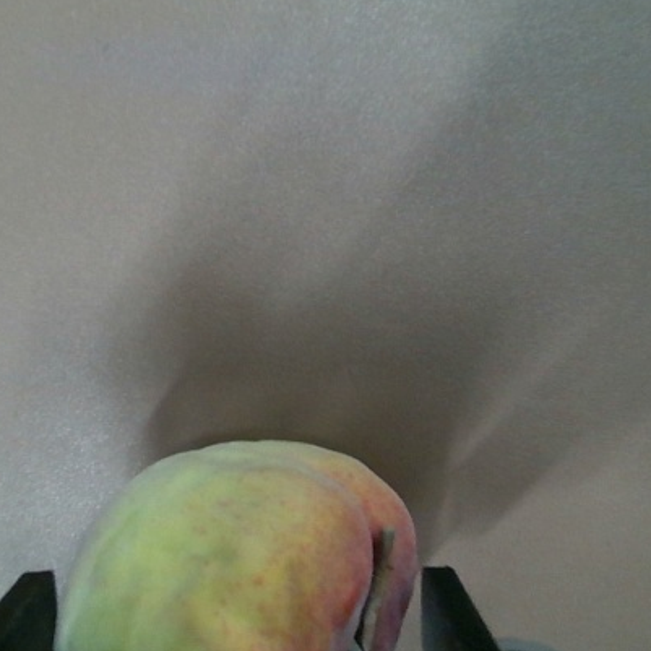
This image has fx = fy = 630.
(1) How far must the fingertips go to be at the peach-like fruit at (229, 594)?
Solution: Close to 0.062 meters.
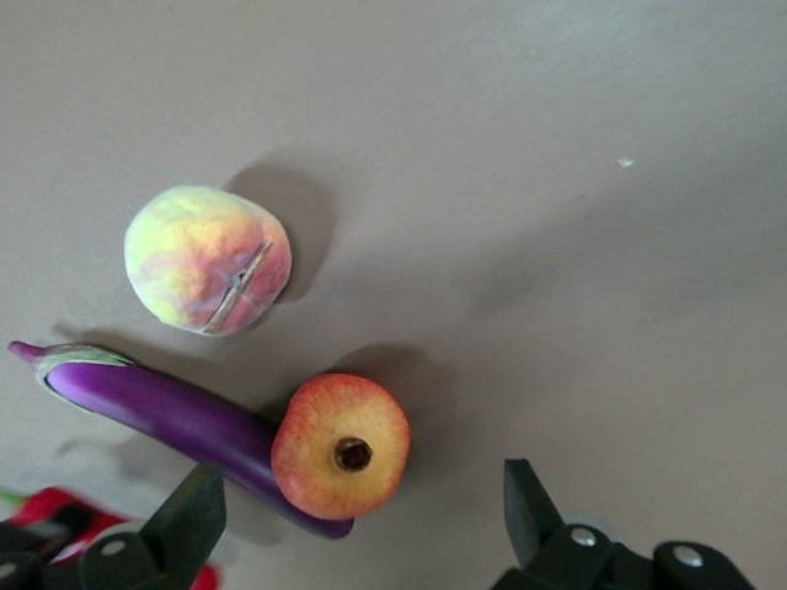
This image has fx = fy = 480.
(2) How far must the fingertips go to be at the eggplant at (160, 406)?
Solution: Close to 0.176 meters.
